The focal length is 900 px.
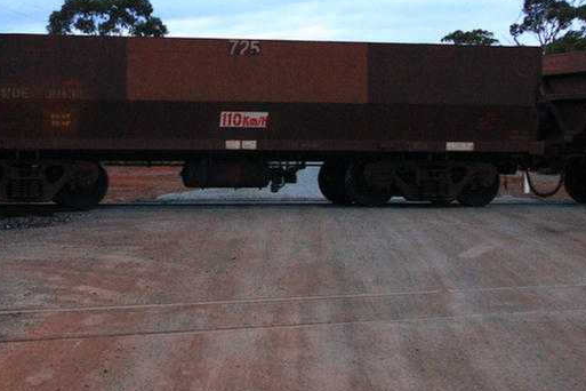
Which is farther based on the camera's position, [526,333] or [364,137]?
[364,137]

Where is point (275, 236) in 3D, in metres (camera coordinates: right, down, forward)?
(-0.23, 0.53, 12.06)

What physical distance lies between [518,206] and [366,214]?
4164 mm

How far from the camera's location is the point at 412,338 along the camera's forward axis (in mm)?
7173

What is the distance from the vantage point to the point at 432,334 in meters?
7.31

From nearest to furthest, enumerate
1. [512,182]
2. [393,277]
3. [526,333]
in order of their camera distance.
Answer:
[526,333]
[393,277]
[512,182]

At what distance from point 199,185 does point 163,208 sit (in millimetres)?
1259

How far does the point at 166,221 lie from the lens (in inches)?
540

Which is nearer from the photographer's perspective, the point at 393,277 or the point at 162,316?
the point at 162,316

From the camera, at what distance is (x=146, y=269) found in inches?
383

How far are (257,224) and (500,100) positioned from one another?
6.57m

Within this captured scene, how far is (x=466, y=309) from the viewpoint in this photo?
816 centimetres

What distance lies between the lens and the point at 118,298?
330 inches

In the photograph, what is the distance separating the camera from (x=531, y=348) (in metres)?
7.05

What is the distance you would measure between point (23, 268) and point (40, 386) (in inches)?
160

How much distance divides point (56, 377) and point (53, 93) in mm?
10557

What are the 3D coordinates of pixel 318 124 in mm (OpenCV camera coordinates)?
(464, -1336, 16809)

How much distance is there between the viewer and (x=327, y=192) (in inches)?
732

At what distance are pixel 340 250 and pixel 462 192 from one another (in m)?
7.59

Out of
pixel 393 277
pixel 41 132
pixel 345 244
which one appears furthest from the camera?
pixel 41 132

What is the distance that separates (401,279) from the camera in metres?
9.35

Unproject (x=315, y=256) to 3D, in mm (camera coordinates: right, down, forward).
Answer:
(256, 697, 10490)
